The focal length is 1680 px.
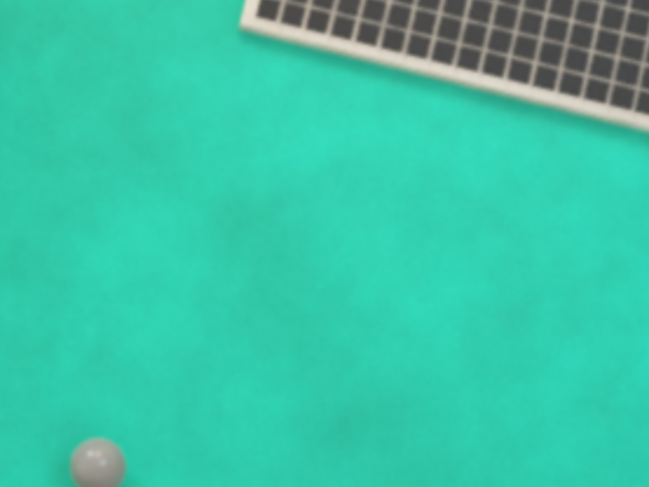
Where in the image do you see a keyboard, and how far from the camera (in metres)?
(549, 19), 1.270 metres

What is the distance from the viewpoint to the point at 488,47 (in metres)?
1.26

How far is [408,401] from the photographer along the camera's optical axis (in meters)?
1.24

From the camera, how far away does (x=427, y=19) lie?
49.61 inches

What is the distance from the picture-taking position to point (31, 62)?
4.067ft

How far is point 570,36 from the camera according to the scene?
4.172 feet

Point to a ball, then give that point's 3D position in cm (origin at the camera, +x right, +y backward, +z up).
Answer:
(97, 467), at (-15.7, -116.9, -15.6)

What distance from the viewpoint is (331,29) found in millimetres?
1254
